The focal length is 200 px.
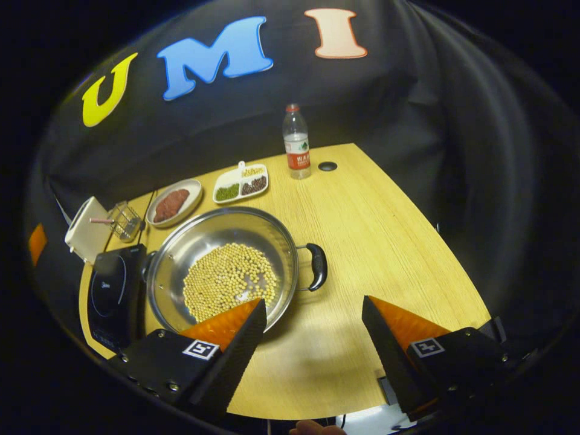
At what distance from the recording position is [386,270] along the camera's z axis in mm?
271

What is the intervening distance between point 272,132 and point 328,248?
1.556 feet

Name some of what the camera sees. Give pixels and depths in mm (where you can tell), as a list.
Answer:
- water bottle [296,145]
- table [383,241]: 315 mm
- pot [208,232]: 369 mm
- cooktop [112,290]

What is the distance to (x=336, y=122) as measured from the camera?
0.57 m

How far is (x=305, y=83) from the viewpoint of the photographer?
17.91 inches

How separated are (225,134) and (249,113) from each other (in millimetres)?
113

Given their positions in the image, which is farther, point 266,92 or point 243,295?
point 266,92

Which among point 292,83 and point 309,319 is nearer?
point 309,319

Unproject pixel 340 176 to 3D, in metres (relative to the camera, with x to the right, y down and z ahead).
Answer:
(0.134, -0.128, 0.499)

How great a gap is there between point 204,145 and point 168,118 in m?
0.18

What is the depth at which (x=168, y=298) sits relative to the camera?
0.881ft

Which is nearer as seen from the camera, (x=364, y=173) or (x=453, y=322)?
(x=453, y=322)

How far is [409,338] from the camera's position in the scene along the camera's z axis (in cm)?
6.9

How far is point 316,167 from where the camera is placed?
1.815 feet

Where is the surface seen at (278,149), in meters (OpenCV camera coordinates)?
(-0.046, -0.269, 0.641)

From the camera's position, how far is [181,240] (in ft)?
1.14

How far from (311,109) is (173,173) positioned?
0.56 meters

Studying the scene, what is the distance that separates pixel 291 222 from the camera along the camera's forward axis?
1.325 ft
